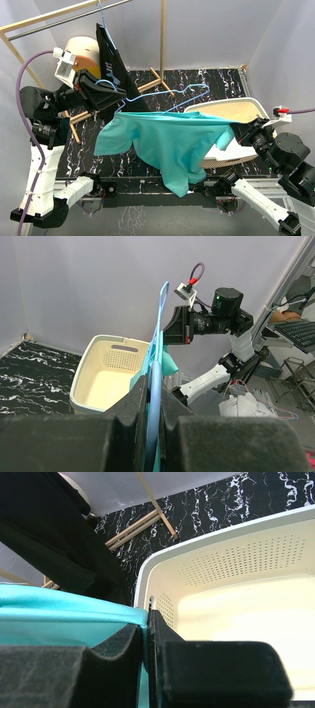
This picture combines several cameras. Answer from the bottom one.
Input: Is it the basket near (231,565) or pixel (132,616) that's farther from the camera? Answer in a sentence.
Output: It's the basket near (231,565).
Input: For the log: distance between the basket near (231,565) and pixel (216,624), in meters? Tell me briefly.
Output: About 0.146 m.
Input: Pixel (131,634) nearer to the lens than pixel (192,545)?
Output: yes
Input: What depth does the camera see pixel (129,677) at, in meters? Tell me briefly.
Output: 0.080 m or so.
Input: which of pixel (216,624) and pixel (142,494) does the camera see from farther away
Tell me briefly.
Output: Probably pixel (142,494).
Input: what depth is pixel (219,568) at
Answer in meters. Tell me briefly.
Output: Looks like 0.430 m.
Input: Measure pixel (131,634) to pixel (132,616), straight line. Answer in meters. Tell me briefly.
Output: ~0.032 m
